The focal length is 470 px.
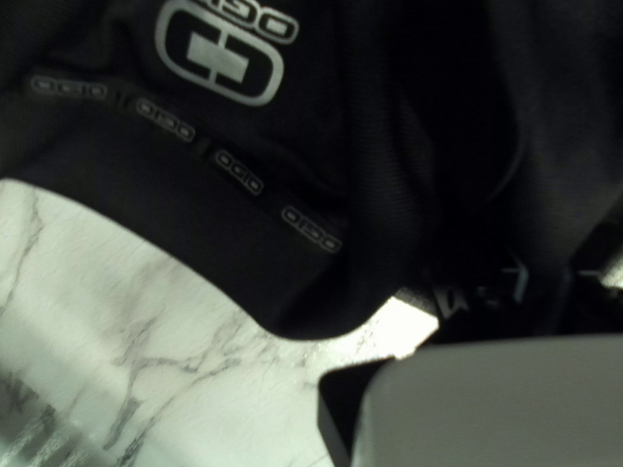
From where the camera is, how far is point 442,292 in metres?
0.138

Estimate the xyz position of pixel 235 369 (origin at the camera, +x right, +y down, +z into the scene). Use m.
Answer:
(-0.055, 0.099, 0.336)

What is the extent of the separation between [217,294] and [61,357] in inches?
6.02

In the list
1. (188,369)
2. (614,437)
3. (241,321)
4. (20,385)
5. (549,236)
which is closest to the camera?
(614,437)

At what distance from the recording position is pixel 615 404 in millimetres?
66

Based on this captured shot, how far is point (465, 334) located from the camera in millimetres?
104

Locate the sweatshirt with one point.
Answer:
(187, 207)

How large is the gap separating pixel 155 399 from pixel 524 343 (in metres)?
0.342

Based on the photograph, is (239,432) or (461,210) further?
(239,432)

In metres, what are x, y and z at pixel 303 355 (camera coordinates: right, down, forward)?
(-0.006, 0.084, 0.320)

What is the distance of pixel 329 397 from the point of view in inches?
3.69

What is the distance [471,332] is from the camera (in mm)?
102

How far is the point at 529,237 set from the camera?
0.421ft

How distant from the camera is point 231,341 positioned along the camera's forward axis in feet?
1.075

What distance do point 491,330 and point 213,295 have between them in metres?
0.243

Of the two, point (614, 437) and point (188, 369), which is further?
point (188, 369)

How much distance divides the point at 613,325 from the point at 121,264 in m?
0.297

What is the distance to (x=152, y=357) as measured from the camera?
34.6 centimetres
